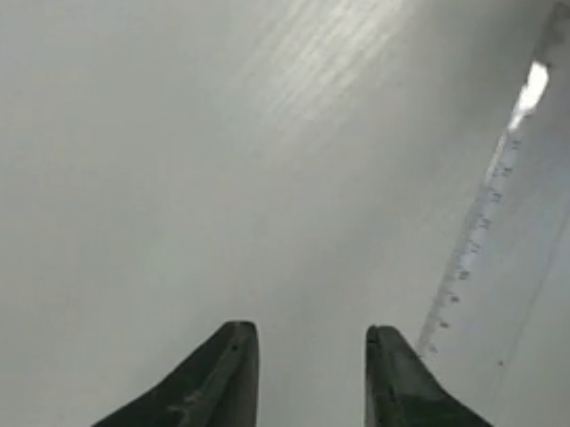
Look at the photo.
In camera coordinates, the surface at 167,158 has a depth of 28.8 cm.
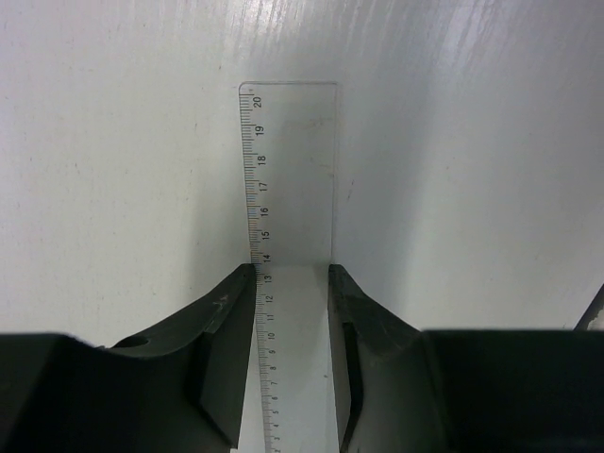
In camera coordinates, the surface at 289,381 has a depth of 17.4 cm.
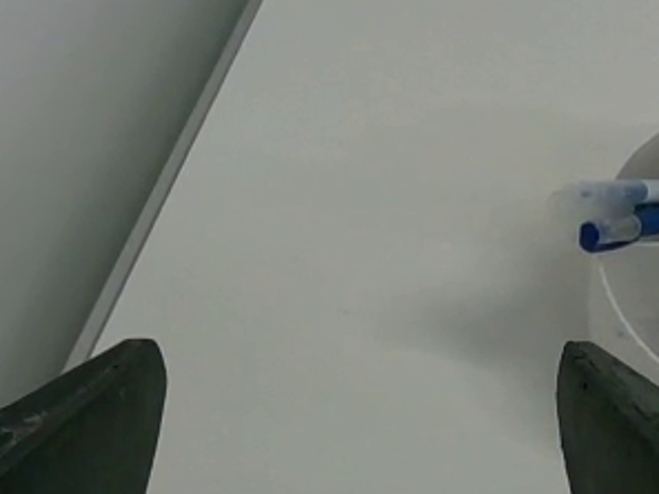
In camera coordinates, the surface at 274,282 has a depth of 47.3 cm.
